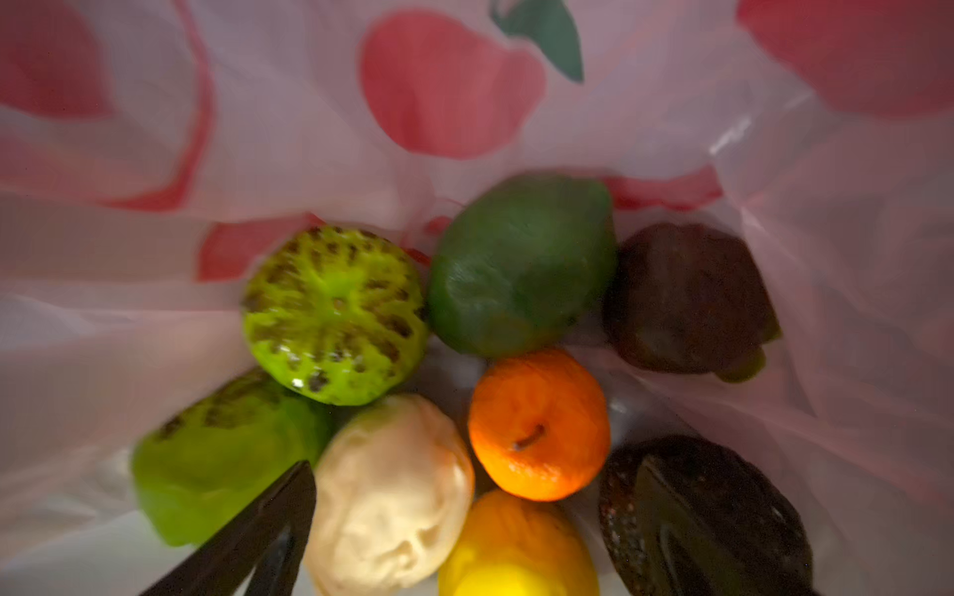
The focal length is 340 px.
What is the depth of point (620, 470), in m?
0.146
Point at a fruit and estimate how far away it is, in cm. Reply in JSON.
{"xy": [537, 422], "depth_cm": 13.7}
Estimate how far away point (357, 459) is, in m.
0.133
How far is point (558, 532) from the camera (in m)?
0.140
